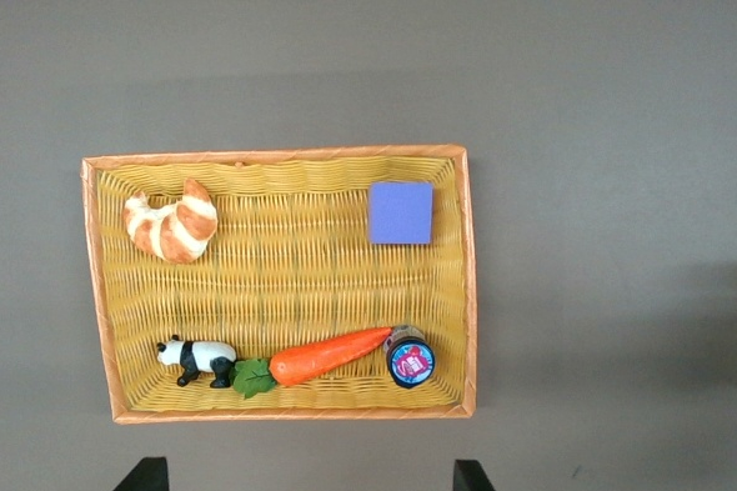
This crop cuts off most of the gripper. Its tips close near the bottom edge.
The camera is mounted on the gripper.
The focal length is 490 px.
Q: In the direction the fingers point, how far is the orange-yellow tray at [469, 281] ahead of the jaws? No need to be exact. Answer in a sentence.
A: To be level with the orange-yellow tray at [469, 281], the gripper must still advance 13in.
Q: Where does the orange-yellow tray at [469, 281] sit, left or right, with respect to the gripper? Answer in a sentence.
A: Relative to the end effector, the orange-yellow tray at [469, 281] falls on the right.
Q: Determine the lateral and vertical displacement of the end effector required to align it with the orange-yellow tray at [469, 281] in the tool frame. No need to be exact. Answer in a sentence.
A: It's 5in to the right and 2in up in the gripper's frame.
